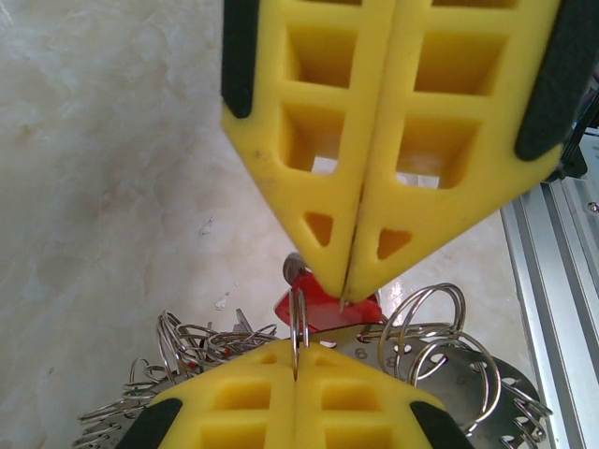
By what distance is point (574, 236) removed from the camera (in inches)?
11.03

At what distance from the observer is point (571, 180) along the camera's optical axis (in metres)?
0.310

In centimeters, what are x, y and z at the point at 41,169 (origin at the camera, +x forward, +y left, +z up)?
(25.0, 17.2, 4.0)

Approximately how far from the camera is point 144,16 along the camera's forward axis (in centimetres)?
34.6

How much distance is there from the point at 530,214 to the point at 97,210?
317mm

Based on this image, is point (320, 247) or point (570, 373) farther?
point (570, 373)

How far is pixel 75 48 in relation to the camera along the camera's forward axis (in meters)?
0.313

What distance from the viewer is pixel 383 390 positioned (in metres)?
0.068

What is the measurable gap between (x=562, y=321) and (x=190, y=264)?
0.812 feet

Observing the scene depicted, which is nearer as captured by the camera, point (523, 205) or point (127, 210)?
point (127, 210)

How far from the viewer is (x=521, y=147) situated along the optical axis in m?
0.049

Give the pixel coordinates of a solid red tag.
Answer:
[323,311]

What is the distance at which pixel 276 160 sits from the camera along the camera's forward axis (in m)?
0.060

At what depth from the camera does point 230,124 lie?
0.060 metres

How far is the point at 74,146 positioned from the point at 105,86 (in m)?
0.065

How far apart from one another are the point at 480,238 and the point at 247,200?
172 mm

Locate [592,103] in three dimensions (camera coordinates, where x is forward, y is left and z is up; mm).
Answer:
(317, -261, 108)

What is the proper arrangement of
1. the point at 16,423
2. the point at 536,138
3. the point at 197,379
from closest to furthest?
1. the point at 536,138
2. the point at 197,379
3. the point at 16,423
